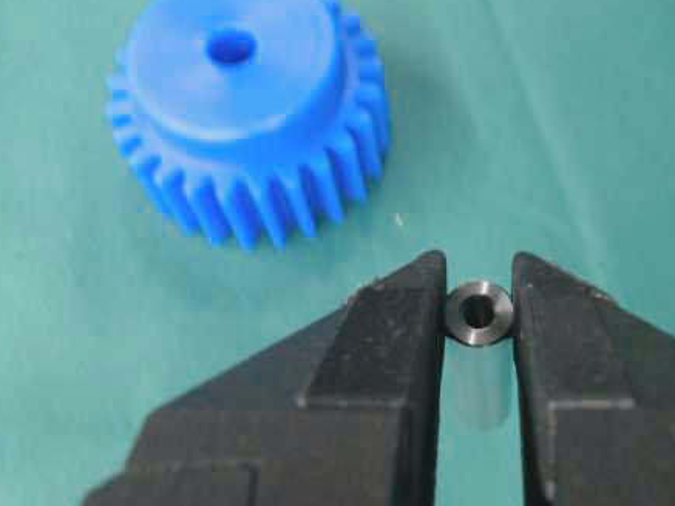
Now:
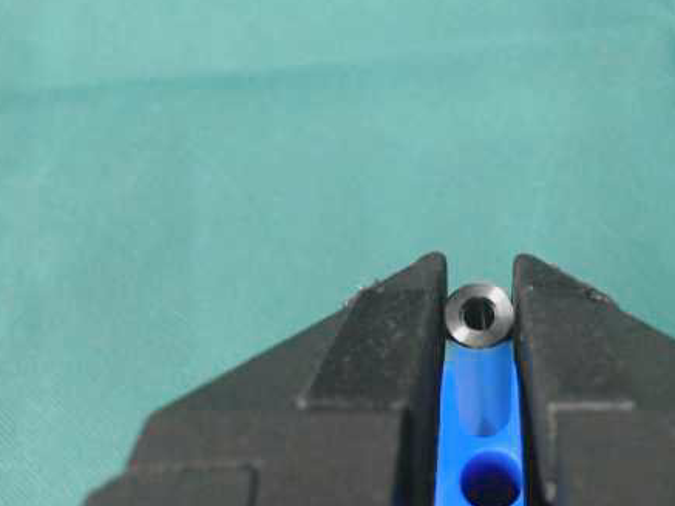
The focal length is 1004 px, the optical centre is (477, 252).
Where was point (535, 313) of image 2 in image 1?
on the gripper
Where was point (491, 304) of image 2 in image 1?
moved
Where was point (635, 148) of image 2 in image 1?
out of view
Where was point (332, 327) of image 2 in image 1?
on the gripper
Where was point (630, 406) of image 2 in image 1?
on the gripper
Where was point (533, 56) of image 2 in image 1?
out of view
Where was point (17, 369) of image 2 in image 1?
out of view
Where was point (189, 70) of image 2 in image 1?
out of view
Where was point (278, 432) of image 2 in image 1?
on the gripper
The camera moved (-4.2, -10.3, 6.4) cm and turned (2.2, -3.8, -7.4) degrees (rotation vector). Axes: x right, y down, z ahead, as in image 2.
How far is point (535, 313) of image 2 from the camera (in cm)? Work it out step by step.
In image 1: it moves with the camera, so can't triangulate
Depth ≈ 12.3 cm
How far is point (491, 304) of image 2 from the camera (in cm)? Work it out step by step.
In image 1: it moved, so can't triangulate
Depth ≈ 14.6 cm
